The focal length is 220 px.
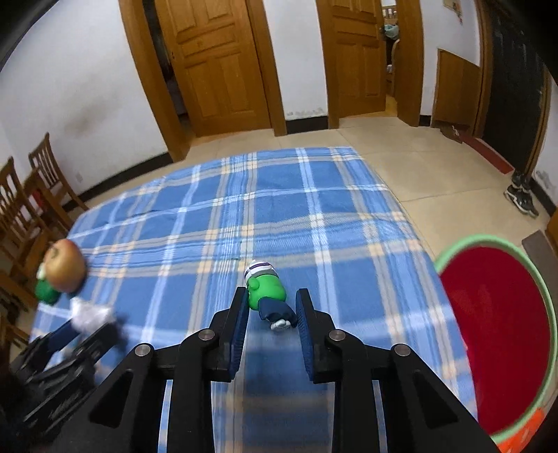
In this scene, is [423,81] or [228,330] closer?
[228,330]

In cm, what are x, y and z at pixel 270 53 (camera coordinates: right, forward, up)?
(-2.9, 108.2, 127.9)

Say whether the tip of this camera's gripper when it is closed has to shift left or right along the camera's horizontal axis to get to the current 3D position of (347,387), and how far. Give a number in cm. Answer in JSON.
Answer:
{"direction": "right", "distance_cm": 2.0}

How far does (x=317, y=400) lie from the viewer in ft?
0.324

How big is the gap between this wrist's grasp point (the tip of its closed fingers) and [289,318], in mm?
21

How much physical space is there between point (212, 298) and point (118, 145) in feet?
6.434

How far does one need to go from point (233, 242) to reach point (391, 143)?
1659 mm

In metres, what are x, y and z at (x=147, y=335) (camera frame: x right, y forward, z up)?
(-0.102, 0.139, -0.078)

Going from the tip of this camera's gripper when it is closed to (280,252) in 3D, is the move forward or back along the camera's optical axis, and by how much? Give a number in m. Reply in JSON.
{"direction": "forward", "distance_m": 0.044}

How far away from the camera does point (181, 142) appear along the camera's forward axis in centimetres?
161.4

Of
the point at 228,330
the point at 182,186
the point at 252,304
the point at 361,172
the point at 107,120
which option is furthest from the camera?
the point at 107,120

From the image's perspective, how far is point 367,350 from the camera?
6.7 cm

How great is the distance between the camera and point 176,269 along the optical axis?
0.178 meters

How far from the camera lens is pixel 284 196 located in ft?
0.701

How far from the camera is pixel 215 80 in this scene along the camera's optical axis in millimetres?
1425

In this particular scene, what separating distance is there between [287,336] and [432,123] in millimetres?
2448

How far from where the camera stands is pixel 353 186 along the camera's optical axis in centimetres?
20.9

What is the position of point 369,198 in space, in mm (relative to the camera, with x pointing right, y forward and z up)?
(93, 196, 40)

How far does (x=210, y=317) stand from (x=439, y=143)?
6.787 ft

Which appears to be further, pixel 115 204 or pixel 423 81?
pixel 423 81

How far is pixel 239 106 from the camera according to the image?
1599 mm

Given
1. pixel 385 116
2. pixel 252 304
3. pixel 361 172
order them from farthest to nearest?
pixel 385 116 → pixel 361 172 → pixel 252 304

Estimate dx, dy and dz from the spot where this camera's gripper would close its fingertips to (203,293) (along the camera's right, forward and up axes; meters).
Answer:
(-0.057, 0.029, -0.007)

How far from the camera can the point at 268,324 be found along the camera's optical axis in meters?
0.137

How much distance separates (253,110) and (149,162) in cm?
101.2

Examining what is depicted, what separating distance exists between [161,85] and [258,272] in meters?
1.869

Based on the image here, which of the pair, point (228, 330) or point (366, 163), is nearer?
point (228, 330)
